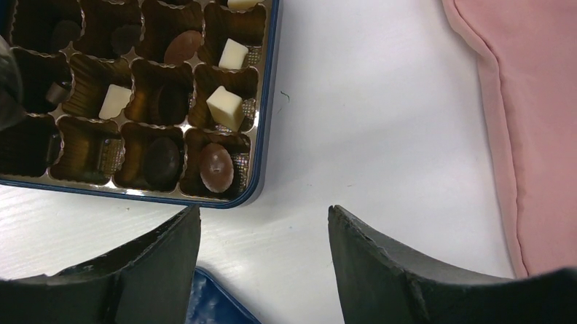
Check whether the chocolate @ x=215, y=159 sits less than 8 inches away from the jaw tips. yes
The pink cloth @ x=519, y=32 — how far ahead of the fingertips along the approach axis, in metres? 0.15
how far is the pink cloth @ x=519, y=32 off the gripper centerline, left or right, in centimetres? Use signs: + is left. -19
